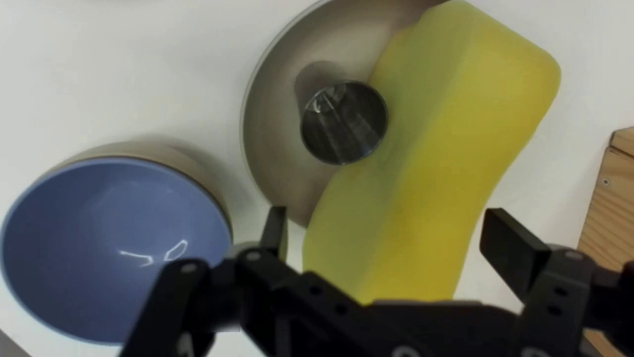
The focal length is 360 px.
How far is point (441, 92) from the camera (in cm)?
20.6
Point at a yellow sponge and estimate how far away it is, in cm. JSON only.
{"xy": [431, 173], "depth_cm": 21.1}
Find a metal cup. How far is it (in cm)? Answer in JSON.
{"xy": [344, 124], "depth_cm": 26.2}
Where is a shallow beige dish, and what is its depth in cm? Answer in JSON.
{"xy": [267, 128], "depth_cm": 31.5}
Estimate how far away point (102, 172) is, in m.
0.277
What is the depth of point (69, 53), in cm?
27.5
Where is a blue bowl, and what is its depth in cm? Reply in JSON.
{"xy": [114, 238], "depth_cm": 32.1}
